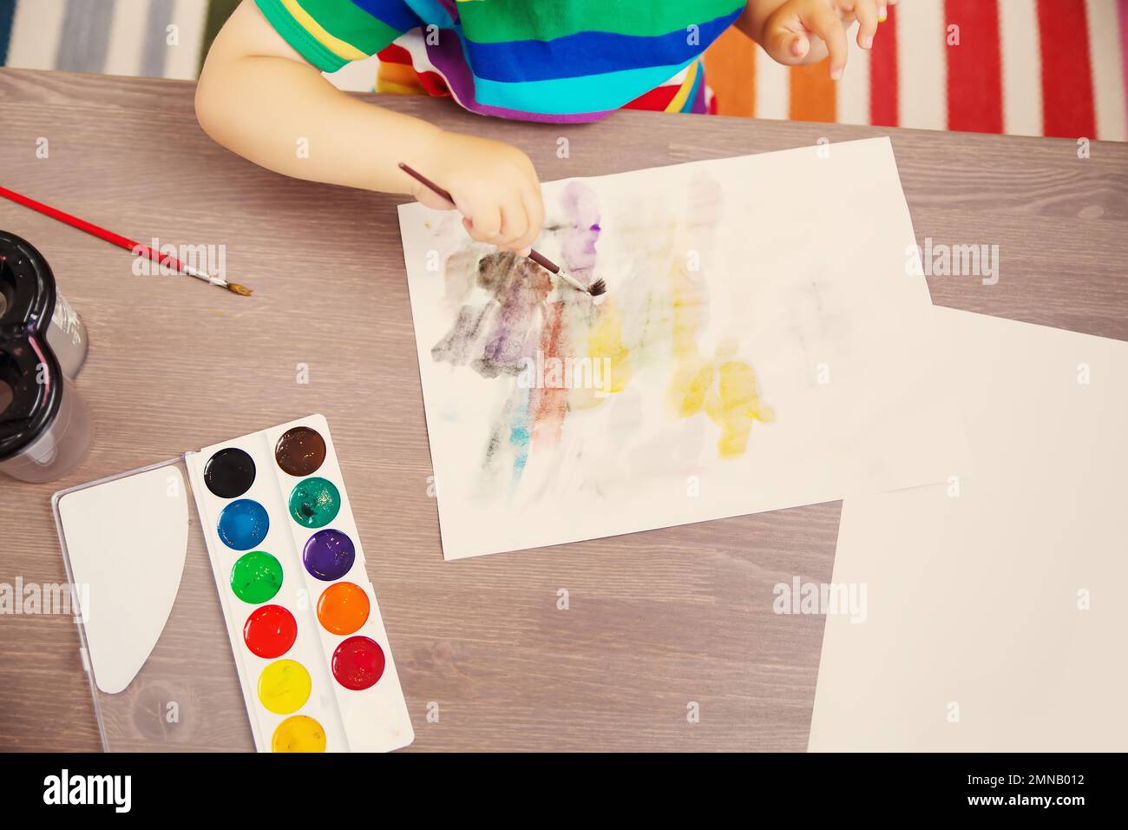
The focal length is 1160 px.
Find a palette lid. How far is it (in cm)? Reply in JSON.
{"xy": [149, 613], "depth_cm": 62.8}
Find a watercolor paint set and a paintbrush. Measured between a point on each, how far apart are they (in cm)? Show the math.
Watercolor paint set: pixel (232, 604), depth ≈ 63.2 cm
Paintbrush: pixel (533, 254), depth ≈ 67.2 cm
Offset in the image plane ≈ 25.6 cm
Depth offset = 67.2 - 63.2 = 4.0 cm
Straight-line distance = √(offset in the image plane² + depth offset²) = √(25.6² + 4.0²) = 25.9 cm
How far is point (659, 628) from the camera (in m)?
0.65
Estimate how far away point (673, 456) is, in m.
0.66
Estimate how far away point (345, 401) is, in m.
0.66
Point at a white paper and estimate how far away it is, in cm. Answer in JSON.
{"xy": [679, 352], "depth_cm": 67.7}
